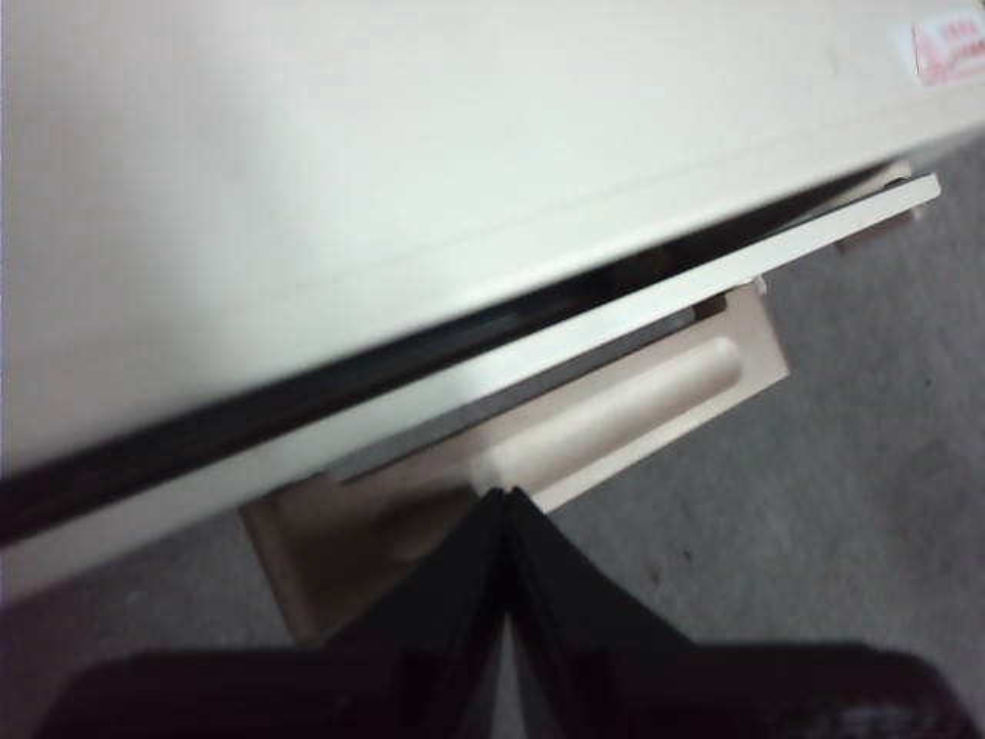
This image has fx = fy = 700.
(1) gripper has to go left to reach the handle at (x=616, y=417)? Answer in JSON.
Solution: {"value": false}
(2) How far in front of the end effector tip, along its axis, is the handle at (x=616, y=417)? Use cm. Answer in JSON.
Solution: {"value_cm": 1.7}
